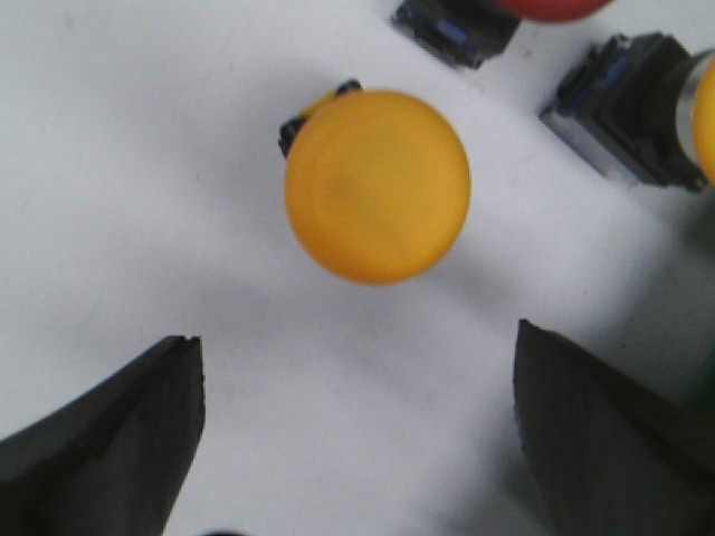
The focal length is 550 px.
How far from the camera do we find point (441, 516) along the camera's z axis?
21.6cm

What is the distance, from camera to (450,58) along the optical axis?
17.9 cm

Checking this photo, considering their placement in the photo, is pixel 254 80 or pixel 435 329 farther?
pixel 435 329

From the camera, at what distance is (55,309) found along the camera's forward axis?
0.600 ft

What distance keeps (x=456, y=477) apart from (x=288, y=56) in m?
0.17

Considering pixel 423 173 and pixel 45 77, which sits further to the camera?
pixel 45 77

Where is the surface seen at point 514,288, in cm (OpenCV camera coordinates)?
(5.7, 1.7, 20.0)

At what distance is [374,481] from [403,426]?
2.5 centimetres

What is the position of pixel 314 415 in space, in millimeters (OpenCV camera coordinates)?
(-16, 63, 201)

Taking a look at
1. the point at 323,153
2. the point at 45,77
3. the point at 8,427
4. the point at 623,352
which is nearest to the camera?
the point at 323,153

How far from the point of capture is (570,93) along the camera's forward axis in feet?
0.57

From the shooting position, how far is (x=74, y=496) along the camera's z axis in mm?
66

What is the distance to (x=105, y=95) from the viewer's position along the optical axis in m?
0.17

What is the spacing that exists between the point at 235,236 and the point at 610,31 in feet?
0.47

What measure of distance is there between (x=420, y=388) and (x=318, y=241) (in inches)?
4.39

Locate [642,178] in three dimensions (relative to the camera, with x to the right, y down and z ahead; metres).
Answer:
(0.087, -0.020, 0.168)

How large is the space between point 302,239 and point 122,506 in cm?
5.6

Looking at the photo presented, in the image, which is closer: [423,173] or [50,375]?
[423,173]

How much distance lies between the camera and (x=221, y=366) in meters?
0.19

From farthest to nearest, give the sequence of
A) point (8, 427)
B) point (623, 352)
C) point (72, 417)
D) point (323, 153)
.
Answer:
1. point (623, 352)
2. point (8, 427)
3. point (323, 153)
4. point (72, 417)

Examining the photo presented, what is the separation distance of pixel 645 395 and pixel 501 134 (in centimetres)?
11.9

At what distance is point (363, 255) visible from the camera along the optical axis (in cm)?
11.2

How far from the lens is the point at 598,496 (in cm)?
8.5
